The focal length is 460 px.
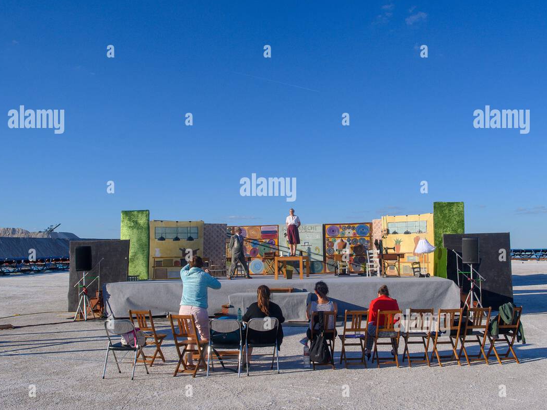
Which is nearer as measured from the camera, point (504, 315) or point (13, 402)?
point (13, 402)

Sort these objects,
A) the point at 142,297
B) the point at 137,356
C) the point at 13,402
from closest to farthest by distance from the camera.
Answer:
the point at 13,402
the point at 137,356
the point at 142,297

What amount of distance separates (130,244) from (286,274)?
5137 mm

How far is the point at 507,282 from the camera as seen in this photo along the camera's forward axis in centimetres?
1172

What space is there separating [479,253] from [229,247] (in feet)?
24.9

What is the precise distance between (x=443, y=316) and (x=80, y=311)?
843 cm

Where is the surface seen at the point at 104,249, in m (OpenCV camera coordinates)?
(-4.31, 1.15, 11.74)

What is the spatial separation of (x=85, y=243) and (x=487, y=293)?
33.6 ft

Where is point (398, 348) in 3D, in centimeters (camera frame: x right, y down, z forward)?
(194, 222, 715)

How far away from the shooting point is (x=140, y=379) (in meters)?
5.41

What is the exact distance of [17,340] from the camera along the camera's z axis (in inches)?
322

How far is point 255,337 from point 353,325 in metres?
1.62

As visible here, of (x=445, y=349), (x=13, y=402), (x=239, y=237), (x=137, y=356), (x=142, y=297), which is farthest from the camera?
(x=239, y=237)

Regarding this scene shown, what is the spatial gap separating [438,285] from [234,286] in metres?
4.57

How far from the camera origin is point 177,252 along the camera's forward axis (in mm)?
14809

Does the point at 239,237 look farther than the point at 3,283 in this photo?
No

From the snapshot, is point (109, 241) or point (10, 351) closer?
point (10, 351)

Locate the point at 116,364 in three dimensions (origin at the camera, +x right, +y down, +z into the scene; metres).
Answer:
(-2.14, 2.17, 6.22)

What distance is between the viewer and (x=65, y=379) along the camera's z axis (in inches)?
212

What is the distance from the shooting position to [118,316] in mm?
10599

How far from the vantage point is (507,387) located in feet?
16.0

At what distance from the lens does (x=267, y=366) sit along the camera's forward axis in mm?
6041

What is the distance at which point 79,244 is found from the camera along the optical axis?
38.3 feet
